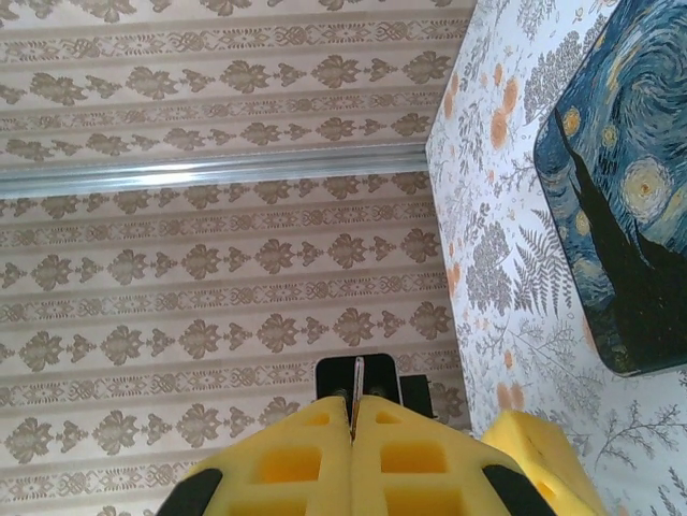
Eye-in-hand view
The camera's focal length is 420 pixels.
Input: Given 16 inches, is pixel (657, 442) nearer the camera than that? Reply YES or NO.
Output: YES
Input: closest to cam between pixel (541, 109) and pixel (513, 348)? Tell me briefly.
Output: Closer: pixel (541, 109)
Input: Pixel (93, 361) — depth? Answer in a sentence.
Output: It's roughly 28.2 inches from the lens.
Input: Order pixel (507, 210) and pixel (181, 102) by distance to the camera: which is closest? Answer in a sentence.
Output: It's pixel (507, 210).
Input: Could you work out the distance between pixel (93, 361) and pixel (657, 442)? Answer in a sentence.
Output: They're about 30.7 inches apart.
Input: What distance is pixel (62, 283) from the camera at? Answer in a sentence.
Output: That's 29.7 inches.
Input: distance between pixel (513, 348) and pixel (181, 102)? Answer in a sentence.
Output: My estimate is 23.3 inches.
